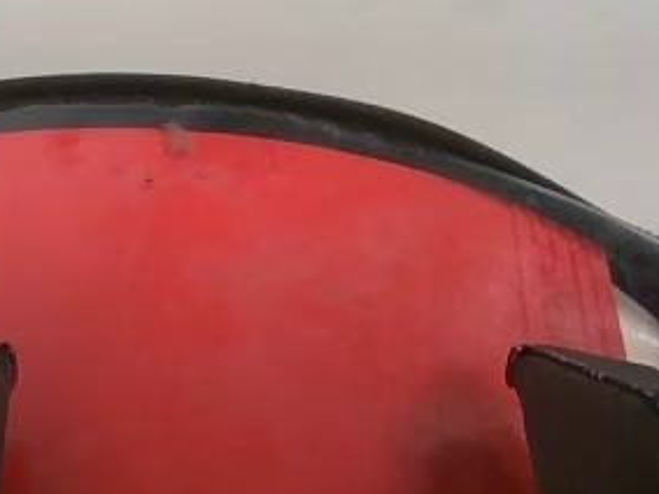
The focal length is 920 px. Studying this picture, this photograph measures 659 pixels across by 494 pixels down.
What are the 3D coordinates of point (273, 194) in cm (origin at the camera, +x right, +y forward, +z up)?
(-0.9, 14.7, 0.8)

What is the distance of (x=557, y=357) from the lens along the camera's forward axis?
0.326 feet

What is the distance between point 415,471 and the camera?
0.109 metres

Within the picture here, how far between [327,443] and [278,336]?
18mm

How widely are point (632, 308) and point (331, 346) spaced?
41 millimetres

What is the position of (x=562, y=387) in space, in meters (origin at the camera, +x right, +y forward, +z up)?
(0.023, 0.096, -0.014)

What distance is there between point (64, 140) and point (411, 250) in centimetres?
6.3

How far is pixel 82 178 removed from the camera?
148 millimetres

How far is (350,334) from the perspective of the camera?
124 mm

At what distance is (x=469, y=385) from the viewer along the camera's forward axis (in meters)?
0.119

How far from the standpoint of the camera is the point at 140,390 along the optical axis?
0.114 meters

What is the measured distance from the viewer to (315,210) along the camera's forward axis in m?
0.144

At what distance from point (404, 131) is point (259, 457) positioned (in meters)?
0.073

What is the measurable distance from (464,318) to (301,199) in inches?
1.33

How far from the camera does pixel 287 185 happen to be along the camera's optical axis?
149 mm

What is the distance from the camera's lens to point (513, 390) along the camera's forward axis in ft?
0.389

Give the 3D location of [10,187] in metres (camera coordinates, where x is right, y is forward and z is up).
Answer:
(-0.052, 0.146, 0.010)

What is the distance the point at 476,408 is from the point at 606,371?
29 millimetres
